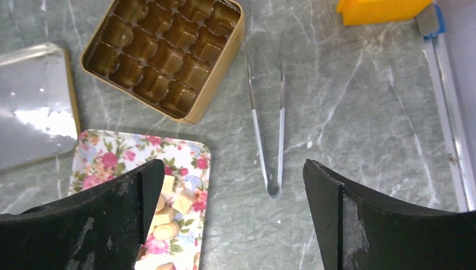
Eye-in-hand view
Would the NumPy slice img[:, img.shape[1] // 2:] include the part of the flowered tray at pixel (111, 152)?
no
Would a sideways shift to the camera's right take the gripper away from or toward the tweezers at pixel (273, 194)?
toward
